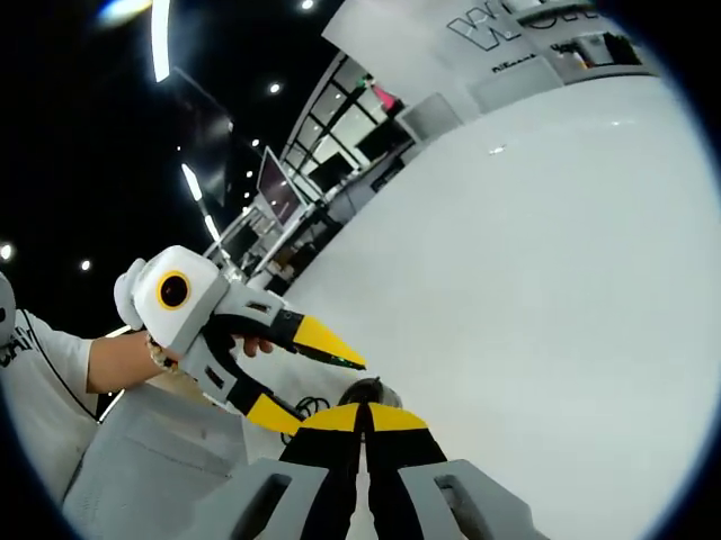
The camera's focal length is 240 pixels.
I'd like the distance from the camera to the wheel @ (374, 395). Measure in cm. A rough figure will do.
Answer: approximately 13 cm
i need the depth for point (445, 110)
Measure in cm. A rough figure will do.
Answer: approximately 127 cm
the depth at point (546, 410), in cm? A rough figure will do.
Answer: approximately 7 cm
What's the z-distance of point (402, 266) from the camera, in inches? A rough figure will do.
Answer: approximately 11 in
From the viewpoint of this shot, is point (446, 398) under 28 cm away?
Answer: yes
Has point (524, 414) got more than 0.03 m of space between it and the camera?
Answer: yes
